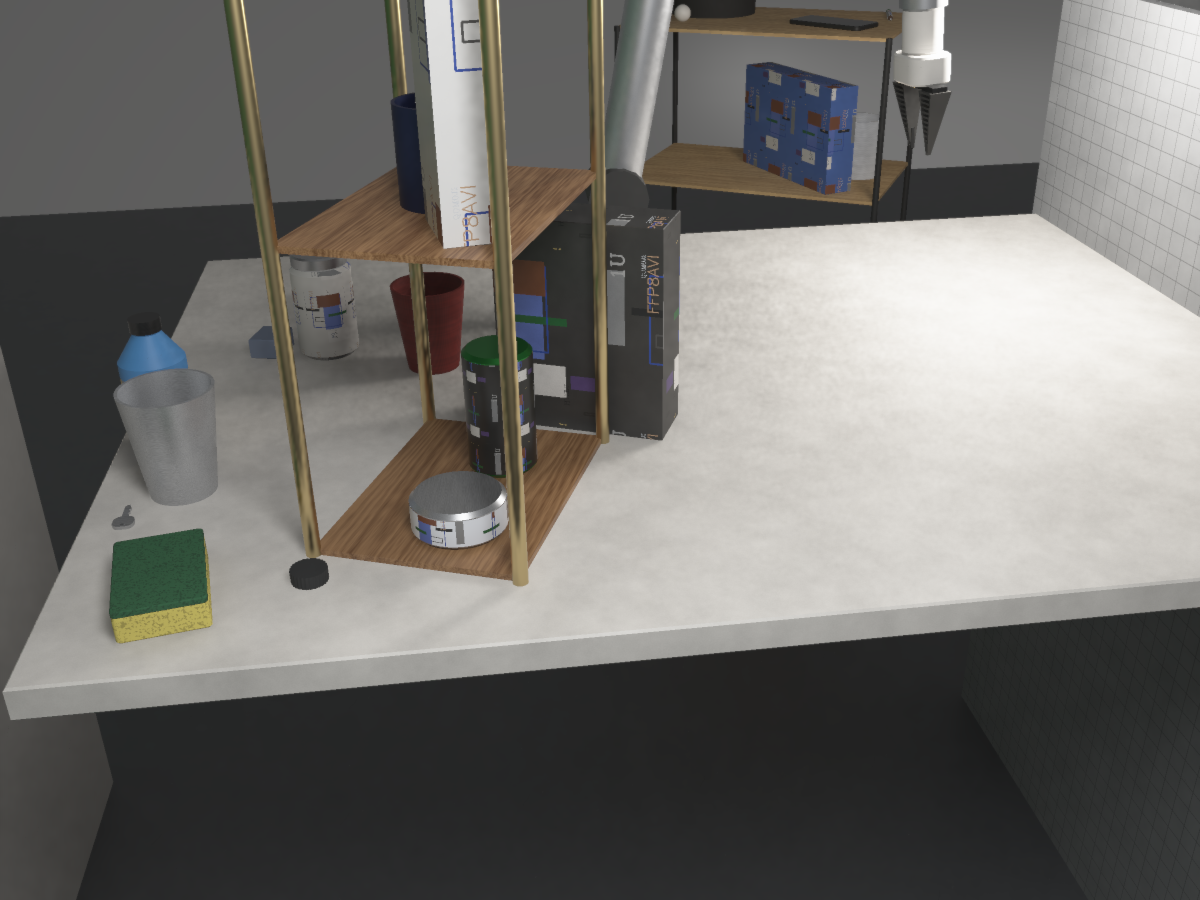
Input: How far does the surface at (330, 265) sit from the can at pixel (458, 510), in meters? Return JSON.
Output: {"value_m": 0.47}
Input: From the camera, how far is the cup at pixel (438, 319), in meters? Return JSON.
Output: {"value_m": 1.36}
Input: Any idea how far the sponge at pixel (160, 586) is from the box at pixel (632, 319), in meters? Return JSON.
Output: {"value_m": 0.50}
Input: Give the depth of the can at pixel (458, 510) relative to the camera. Use meters. Return JSON.
Output: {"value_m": 1.04}
Input: What is the direct line distance between the surface at (1139, 697) and the cup at pixel (438, 319), in meters? Return JSON.
Output: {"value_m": 1.11}
